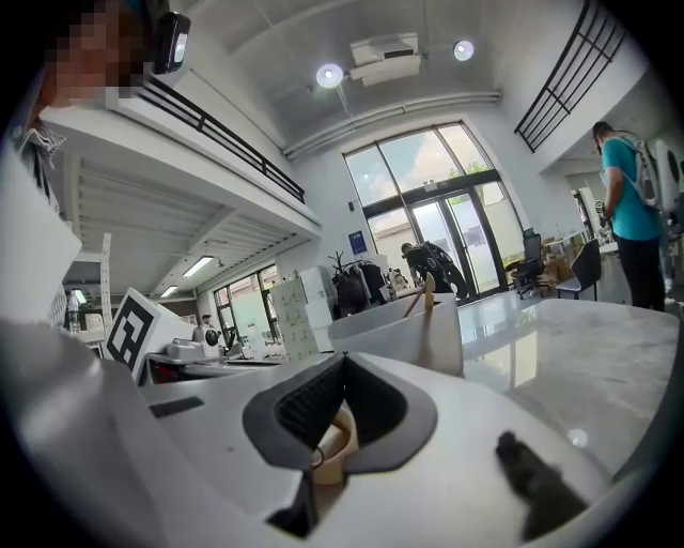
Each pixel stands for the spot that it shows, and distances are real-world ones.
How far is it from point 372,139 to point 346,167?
114.3 cm

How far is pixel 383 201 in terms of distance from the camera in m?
3.488

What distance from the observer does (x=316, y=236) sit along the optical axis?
3481 millimetres

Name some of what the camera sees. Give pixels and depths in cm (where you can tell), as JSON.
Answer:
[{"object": "container", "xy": [402, 328], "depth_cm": 34.1}, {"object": "hanger", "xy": [430, 295]}]

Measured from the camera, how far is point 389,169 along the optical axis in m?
3.482

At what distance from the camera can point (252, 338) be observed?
4.166 m

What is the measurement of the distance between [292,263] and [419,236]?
3044 millimetres

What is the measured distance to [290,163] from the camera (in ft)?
12.464

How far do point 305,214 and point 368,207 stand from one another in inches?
58.63

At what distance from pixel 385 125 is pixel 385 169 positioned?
125.9 centimetres

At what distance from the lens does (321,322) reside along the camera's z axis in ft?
9.843

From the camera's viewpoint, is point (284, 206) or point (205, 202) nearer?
point (205, 202)

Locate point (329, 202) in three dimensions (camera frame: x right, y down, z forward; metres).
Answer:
(-0.363, -1.654, 3.606)

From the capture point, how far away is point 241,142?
1.863m

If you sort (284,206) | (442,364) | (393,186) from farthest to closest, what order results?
(393,186) > (284,206) > (442,364)

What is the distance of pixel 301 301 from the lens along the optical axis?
325.5 cm

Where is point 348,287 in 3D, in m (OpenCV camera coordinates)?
(0.061, 0.228, 2.593)

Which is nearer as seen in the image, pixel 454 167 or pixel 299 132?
pixel 454 167
